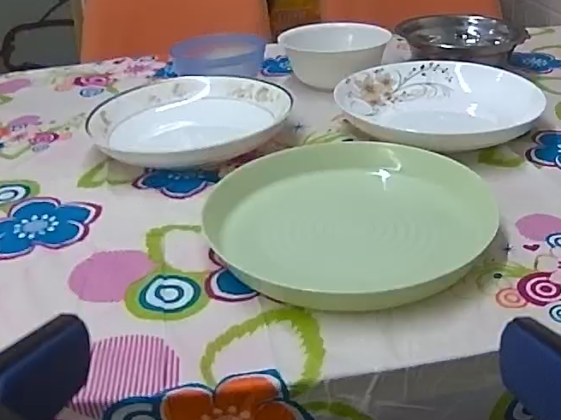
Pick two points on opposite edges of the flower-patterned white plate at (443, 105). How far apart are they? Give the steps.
Actual span: about 17.6 cm
Opposite edges: (336, 103), (545, 111)
Apparent span = sqrt((545 - 336)^2 + (111 - 103)^2) = 209 px
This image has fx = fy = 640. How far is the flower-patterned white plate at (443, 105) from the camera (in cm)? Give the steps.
Depth = focal length * actual span / apparent span = 640 * 17.6 / 209 = 53.9 cm
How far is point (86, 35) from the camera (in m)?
1.161
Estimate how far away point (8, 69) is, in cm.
170.0
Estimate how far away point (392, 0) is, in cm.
121.3
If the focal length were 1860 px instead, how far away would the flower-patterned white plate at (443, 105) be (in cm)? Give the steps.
Depth = focal length * actual span / apparent span = 1860 * 17.6 / 209 = 156.6 cm
